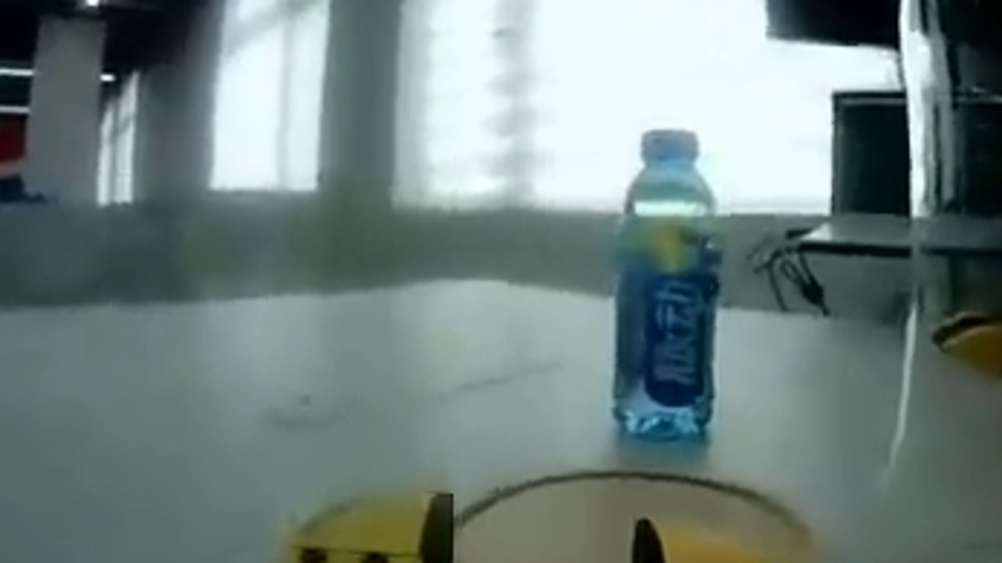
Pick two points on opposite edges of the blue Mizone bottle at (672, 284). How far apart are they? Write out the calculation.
Actual size: about 7.1 cm
Opposite edges: (615, 283), (719, 285)
Apparent size = sqrt((719 - 615)^2 + (285 - 283)^2) = 104 px
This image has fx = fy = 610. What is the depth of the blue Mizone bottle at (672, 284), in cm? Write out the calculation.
Distance from the camera = focal length * actual size / apparent size = 610 * 7.1 / 104 = 41.6 cm
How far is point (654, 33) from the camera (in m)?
1.660
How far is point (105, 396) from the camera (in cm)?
40.3
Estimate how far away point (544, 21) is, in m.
1.916
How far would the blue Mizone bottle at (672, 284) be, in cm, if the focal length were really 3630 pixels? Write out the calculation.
Distance from the camera = focal length * actual size / apparent size = 3630 * 7.1 / 104 = 247.8 cm
